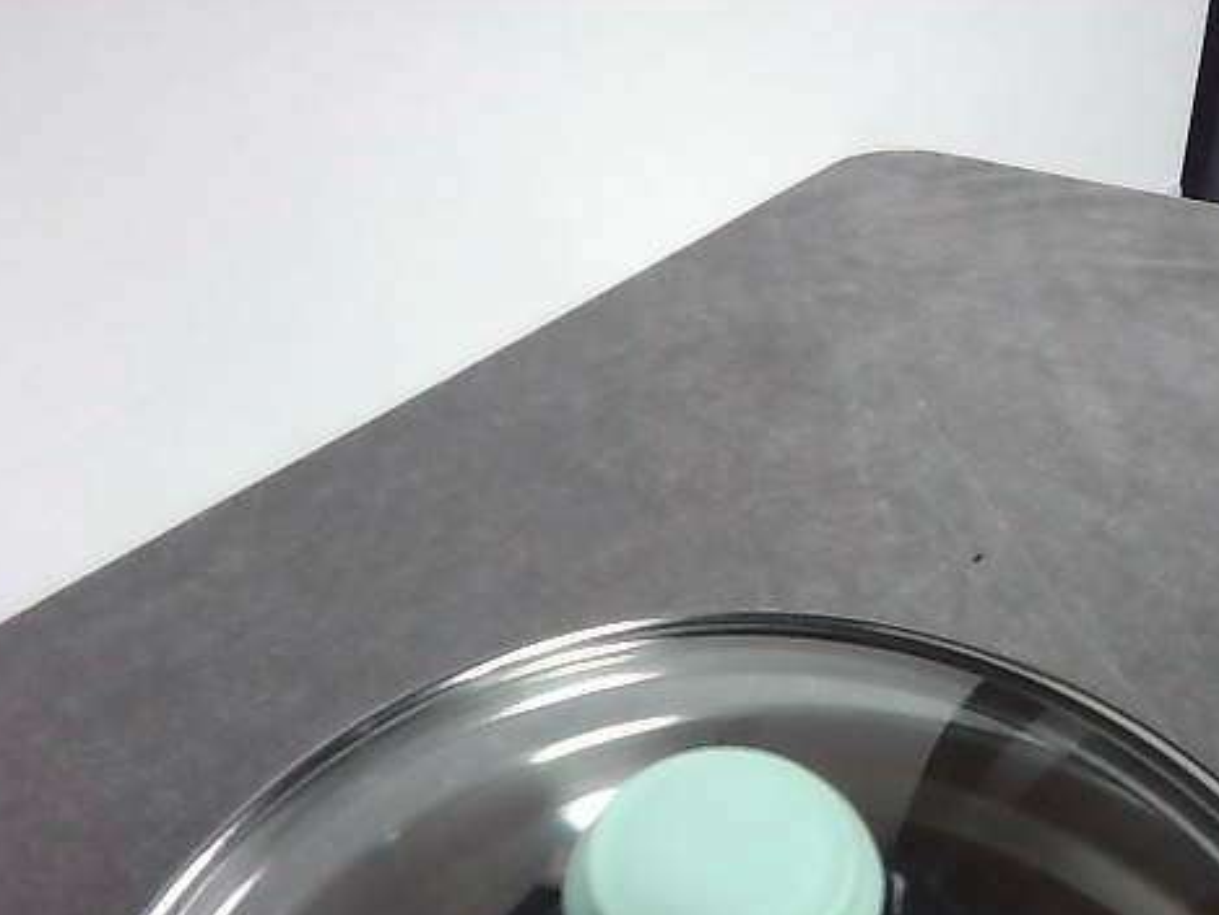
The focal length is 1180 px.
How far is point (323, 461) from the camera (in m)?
0.53
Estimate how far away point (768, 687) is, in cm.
19.2
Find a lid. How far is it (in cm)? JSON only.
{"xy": [1126, 885], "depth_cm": 17.0}
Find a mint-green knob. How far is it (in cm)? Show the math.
Position in the image: (721, 887)
Opposite edges: (565, 904), (879, 904)
Size in the image = 879 - 565 = 314 px
Actual size ≈ 2.7 cm
Distance = focal length · actual size / size in the image = 1180 · 2.7 / 314 = 10.1 cm
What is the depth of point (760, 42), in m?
0.68
